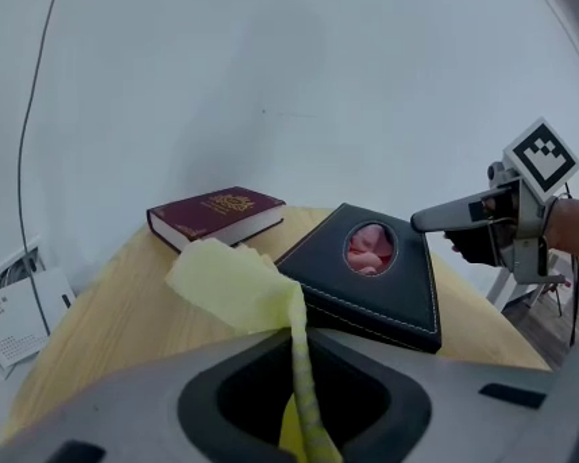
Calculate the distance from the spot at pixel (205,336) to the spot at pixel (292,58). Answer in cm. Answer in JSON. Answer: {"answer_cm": 56.2}
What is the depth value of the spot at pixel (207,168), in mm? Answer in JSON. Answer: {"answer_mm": 465}
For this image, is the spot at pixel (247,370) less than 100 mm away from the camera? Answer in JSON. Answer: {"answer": true}
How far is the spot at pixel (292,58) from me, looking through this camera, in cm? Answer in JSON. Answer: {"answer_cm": 39.6}
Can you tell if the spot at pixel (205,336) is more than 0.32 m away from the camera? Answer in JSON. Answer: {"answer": false}
